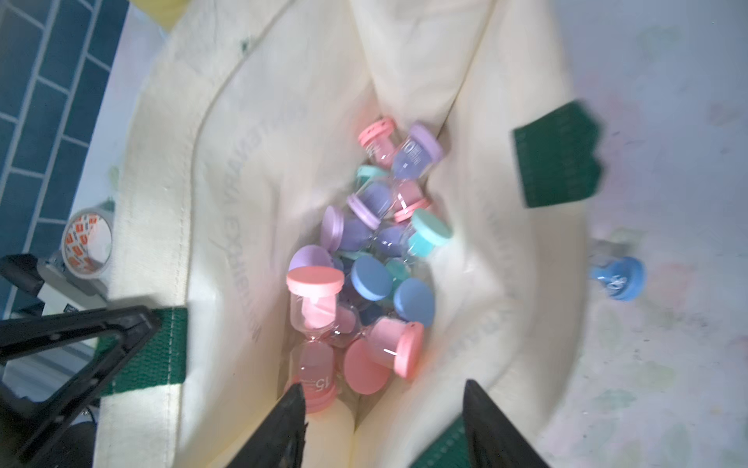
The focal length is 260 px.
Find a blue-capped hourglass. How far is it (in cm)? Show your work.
Position in the image: (617, 279)
Endpoints: (613, 259), (628, 300)
Size in the image = √((628 − 613)² + (300 − 259)²) = 44 px
Actual size ≈ 4.3 cm
Depth = focal length × actual size / size in the image = 260 × 4.3 / 44 = 25.4 cm
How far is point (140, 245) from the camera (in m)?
0.136
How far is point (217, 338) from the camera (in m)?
0.160
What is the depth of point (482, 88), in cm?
16.3
